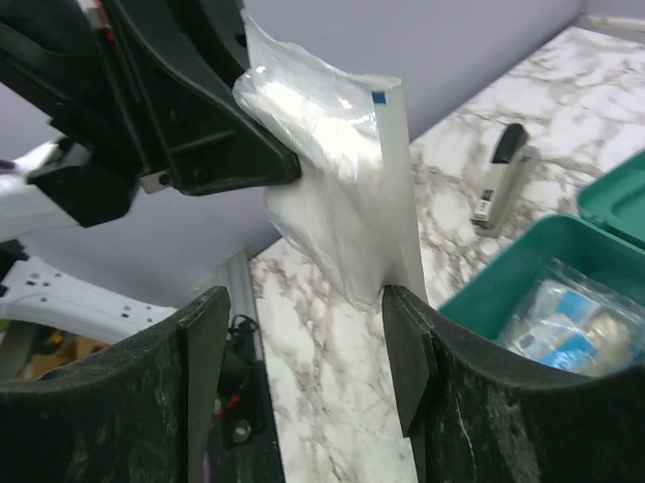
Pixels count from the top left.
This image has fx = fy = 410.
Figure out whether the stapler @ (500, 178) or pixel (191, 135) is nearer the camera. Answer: pixel (191, 135)
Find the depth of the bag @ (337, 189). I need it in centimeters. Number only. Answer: 13.2
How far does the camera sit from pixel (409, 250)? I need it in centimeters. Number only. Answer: 13.8
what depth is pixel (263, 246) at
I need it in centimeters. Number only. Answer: 83.8
